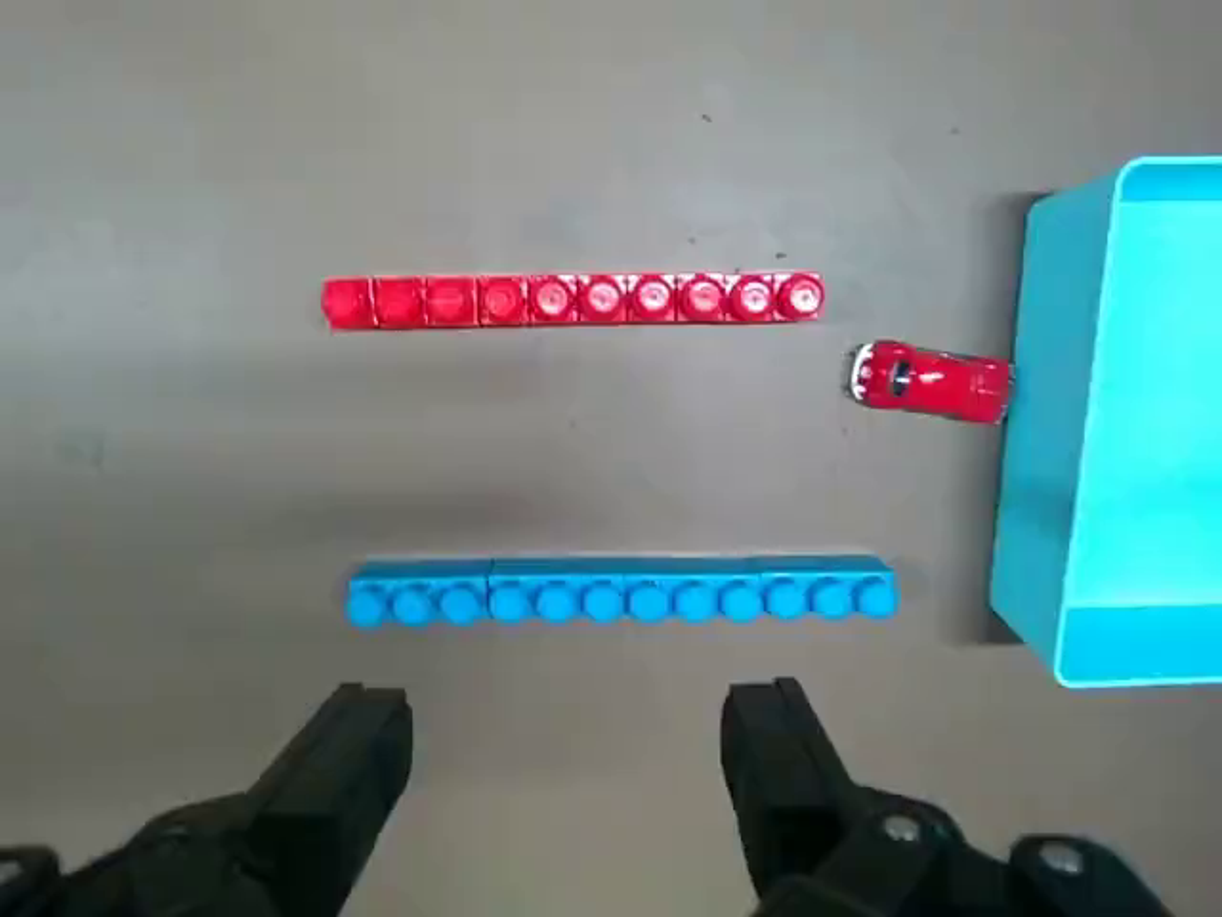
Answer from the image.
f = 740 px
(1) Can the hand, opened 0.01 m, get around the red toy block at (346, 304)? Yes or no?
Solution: no
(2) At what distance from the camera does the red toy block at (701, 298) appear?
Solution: It's roughly 0.458 m from the lens.
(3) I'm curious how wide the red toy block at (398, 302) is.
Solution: My estimate is 0.031 m.
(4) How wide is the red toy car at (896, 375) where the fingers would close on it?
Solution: The red toy car at (896, 375): about 0.040 m.
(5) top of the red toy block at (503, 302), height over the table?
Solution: It reaches 0.050 m.
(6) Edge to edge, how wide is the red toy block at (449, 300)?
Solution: About 0.030 m.
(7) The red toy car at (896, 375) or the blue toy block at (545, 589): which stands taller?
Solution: It's the blue toy block.
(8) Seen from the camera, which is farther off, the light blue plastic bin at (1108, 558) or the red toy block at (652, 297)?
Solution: Looks like the light blue plastic bin.
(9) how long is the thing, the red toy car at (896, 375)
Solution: Estimated 0.105 m.
